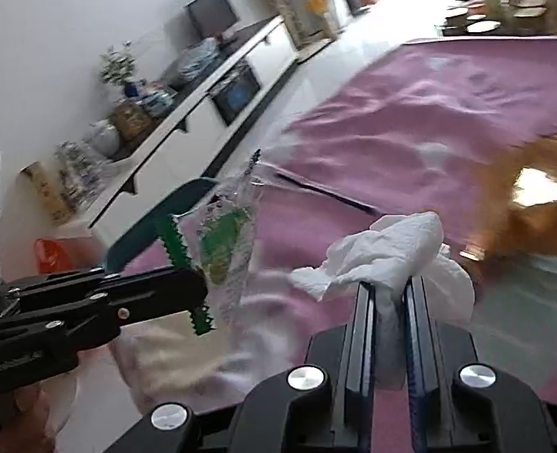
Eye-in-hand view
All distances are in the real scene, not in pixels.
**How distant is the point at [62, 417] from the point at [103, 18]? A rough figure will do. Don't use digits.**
one hundred ninety-five centimetres

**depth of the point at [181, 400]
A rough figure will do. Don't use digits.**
twenty-four centimetres

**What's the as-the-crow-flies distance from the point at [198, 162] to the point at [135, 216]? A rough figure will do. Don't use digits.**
forty-eight centimetres

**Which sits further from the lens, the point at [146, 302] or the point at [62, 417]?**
the point at [62, 417]

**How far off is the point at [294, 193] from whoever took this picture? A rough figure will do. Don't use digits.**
thirty-four centimetres

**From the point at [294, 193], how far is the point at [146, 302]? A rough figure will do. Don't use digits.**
seventeen centimetres

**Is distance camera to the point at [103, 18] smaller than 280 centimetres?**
yes

